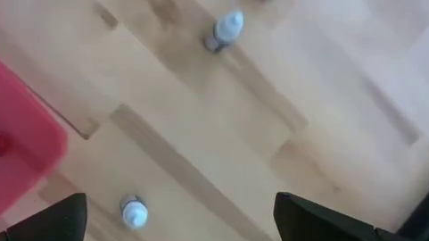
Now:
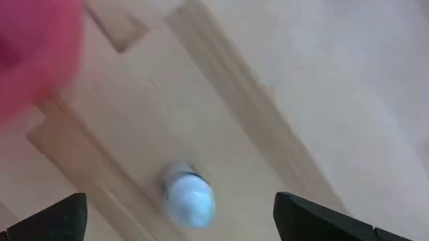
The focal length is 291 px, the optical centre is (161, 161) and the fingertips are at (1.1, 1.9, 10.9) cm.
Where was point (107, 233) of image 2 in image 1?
out of view
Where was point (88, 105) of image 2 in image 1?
[72, 171]
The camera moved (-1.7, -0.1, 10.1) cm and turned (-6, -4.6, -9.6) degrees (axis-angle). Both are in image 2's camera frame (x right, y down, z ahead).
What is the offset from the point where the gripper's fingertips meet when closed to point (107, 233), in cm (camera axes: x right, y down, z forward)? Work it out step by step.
In image 1: out of view, so can't triangulate
Depth by eye ≈ 14.6 cm
Right of the camera = (x − centre x) × depth / focal length = (107 − 161) × 14.6 / 291 = -2.7 cm
Down from the camera = (y − centre y) × depth / focal length = (233 − 161) × 14.6 / 291 = 3.6 cm
Offset = (right, down, depth) − fingertips = (-2.7, 3.6, 14.6) − (1.1, 1.9, 10.9) = (-3.8, 1.7, 3.7) cm
Between the fingers? no
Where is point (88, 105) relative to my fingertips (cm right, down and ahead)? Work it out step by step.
In image 1: (72, 171)
Lens distortion: small, but there's too little parallax to triangulate reliably
Depth by eye ≈ 13.4 cm
Right of the camera = (x − centre x) × depth / focal length = (88 − 161) × 13.4 / 291 = -3.4 cm
Down from the camera = (y − centre y) × depth / focal length = (105 − 161) × 13.4 / 291 = -2.6 cm
Offset = (right, down, depth) − fingertips = (-3.4, -2.6, 13.4) − (1.1, 1.9, 10.9) = (-4.5, -4.5, 2.5) cm
Between the fingers? no
